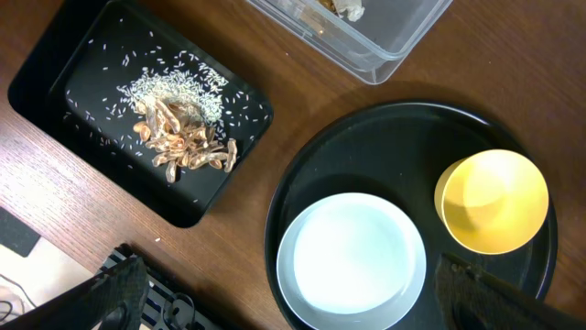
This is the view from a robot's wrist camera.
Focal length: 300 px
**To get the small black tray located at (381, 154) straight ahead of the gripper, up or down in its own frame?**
Go down.

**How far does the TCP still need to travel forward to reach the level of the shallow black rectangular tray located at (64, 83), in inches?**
Approximately 12.4 inches.

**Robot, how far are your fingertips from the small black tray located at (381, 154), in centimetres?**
31.1 centimetres, roughly.

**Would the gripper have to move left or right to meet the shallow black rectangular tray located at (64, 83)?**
From what I can see, left.

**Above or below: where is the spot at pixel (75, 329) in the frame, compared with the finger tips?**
In the frame, the spot at pixel (75, 329) is below the finger tips.

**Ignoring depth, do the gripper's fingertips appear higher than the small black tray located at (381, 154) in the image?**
No.

